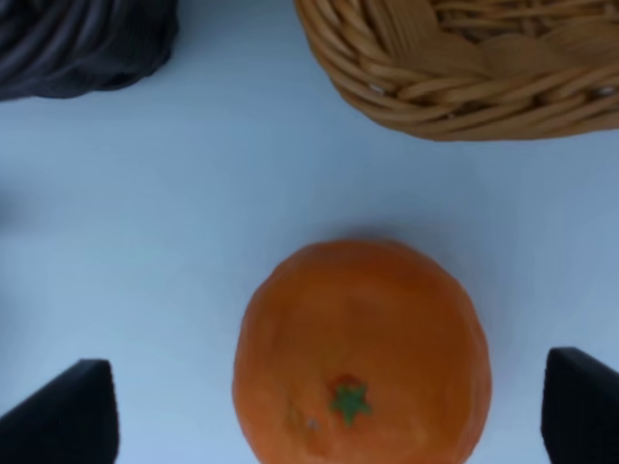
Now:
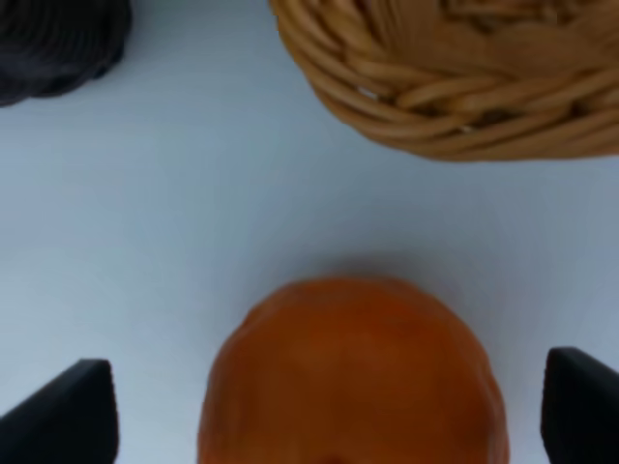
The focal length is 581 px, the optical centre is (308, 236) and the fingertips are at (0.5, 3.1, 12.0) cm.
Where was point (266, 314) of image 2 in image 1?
[289, 268]
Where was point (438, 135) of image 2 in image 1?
[429, 120]
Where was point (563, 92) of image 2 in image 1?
[527, 88]
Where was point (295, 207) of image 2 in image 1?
[314, 184]
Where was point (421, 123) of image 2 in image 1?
[416, 110]
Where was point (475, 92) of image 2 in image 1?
[457, 87]
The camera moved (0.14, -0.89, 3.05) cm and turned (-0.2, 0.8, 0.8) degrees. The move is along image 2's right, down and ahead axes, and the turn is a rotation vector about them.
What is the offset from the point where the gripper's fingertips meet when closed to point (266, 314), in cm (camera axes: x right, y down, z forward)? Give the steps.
Match in image 1: (289, 268)
Lens distortion: small
Without the rotation = (289, 268) rotated by (0.2, -0.8, -0.8) degrees = (281, 266)
Disparity in y = 266 - 314 = -48 px
Pixels from centre = 266 - 236 = 30 px
Depth = (focal length * move down - pixels from centre * move ahead) / disparity = (581 * (-0.89) - 30 * 3.05) / (-48) = (-517.09 - 91.5) / (-48) = -608.59 / (-48) = 12.7 cm
Right of the camera = (x - centre x) * depth / focal length = (266 - 308) * 12.7 / 581 = -0.9 cm
Down from the camera = (y - centre y) * depth / focal length = (314 - 236) * 12.7 / 581 = 1.7 cm
Offset = (right, down, depth) - fingertips = (-0.9, 1.7, 12.7) - (0.5, 3.1, 12.0) = (-1.4, -1.4, 0.7) cm
Is that point where the fingertips would close? maybe
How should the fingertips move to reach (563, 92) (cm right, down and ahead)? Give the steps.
Match in image 1: (527, 88)
Lens distortion: small
Without the rotation = (527, 88) rotated by (0.2, -0.8, -0.8) degrees = (516, 84)
Disparity in x = 516 - 563 = -47 px
Pixels from centre = 516 - 308 = 208 px
Depth = (focal length * move right - pixels from centre * move ahead) / disparity = (581 * 0.14 - 208 * 3.05) / (-47) = (81.34 - 634.4) / (-47) = -553.06 / (-47) = 11.8 cm
Right of the camera = (x - centre x) * depth / focal length = (563 - 308) * 11.8 / 581 = 5.2 cm
Down from the camera = (y - centre y) * depth / focal length = (92 - 236) * 11.8 / 581 = -2.9 cm
Offset = (right, down, depth) - fingertips = (5.2, -2.9, 11.8) - (0.5, 3.1, 12.0) = (4.7, -6.0, -0.2) cm
Is that point where the fingertips would close? no
